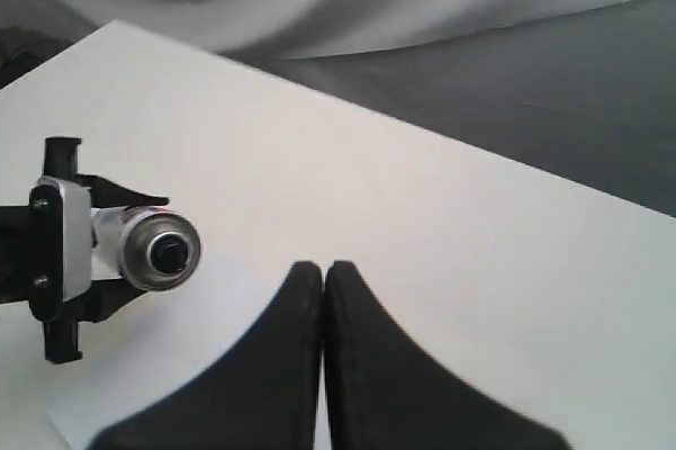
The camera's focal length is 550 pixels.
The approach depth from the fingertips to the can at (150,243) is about 25.4cm.
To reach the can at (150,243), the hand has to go left.
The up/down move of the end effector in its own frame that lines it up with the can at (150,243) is 11.0cm down.
